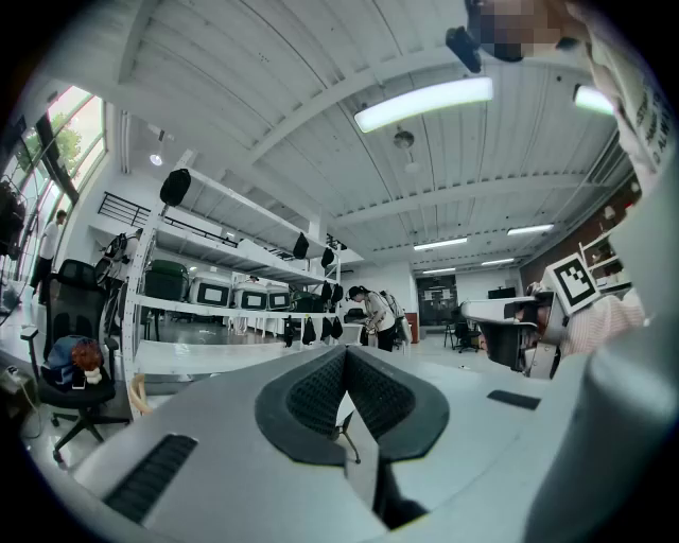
farther from camera (the spot at pixel column 218, row 275 vs the spot at pixel column 377, row 198) ... the spot at pixel column 377, row 198
the spot at pixel column 485, row 207 depth from viewpoint ... 2.42 metres
estimated depth of the spot at pixel column 212, row 244 ... 0.88 metres
the spot at pixel column 314, row 225 range from camera ... 2.71 metres
the spot at pixel column 388, row 224 depth from viewpoint ... 3.33 metres
